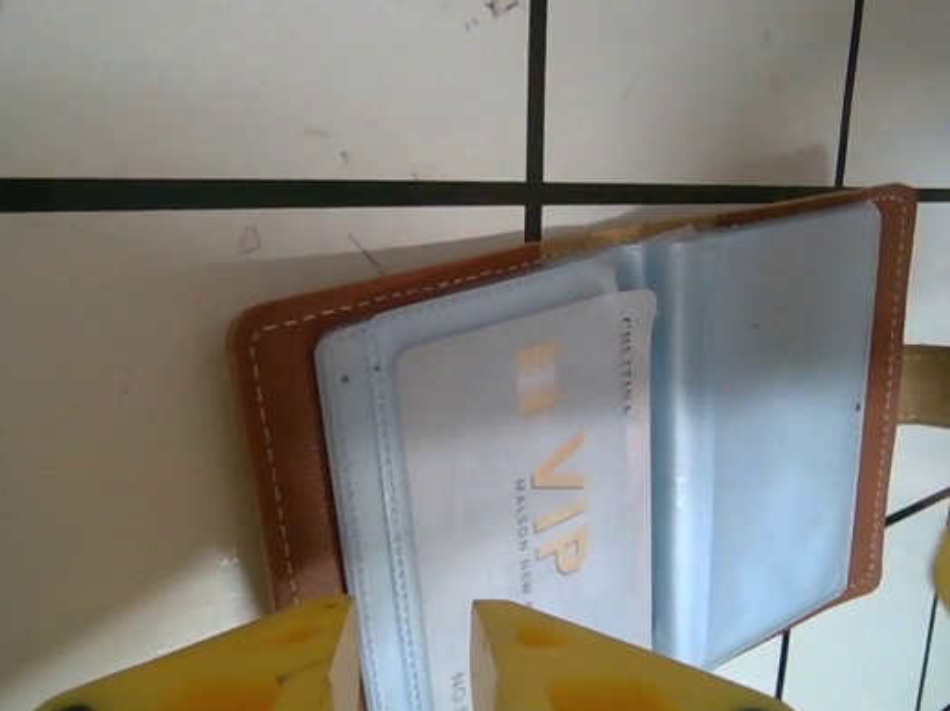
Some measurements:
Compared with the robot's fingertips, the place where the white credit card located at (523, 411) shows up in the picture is higher.
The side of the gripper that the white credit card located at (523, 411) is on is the right.
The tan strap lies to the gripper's right.
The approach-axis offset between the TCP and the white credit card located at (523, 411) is 34 millimetres.
